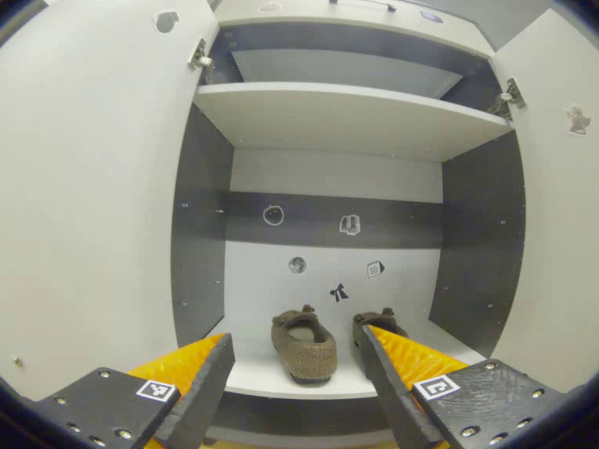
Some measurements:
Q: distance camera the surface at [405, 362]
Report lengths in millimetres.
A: The depth is 101 millimetres.
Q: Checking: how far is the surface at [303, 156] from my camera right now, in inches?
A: Roughly 19 inches.
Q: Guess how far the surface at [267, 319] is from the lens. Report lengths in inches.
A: The surface at [267, 319] sits about 19 inches away.
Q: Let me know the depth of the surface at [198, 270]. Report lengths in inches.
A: The camera is 14 inches from the surface at [198, 270].
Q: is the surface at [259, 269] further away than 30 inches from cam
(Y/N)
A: N
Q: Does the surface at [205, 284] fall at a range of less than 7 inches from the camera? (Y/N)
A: N
